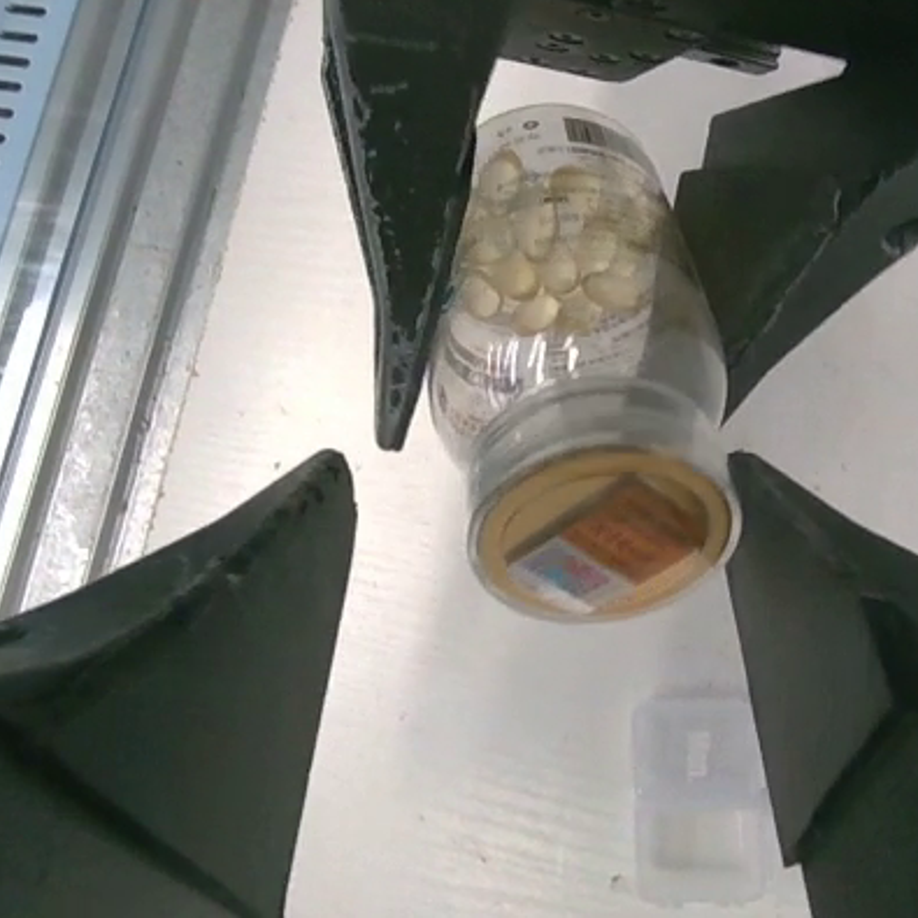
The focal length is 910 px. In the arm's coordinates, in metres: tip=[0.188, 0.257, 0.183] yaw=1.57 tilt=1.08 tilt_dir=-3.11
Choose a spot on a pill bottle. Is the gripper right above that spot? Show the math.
Pill bottle: at (577, 361)
Spot straight below the gripper: (538, 473)
Offset right in the picture ≈ 0.007 m
Offset up in the picture ≈ 0.015 m
Picture right, in the arm's axes = (cos(yaw), sin(yaw)) = (cos(1.57), sin(1.57)) = (0.001, 1.000)
Picture up, in the arm's axes = (-sin(yaw), cos(yaw)) = (-1.000, 0.001)
Move = offset right * picture right + offset up * picture up = 0.007 * (0.001, 1.000) + 0.015 * (-1.000, 0.001) = (-0.015, 0.007) m
Goal = tip + move = (0.188, 0.257) + (-0.015, 0.007) = (0.173, 0.264) m
Length of the move = sqrt((-0.015)^2 + 0.007^2) = 0.017 m
Lined up (within 0.02 m)? 0.017 < 0.02, so yes
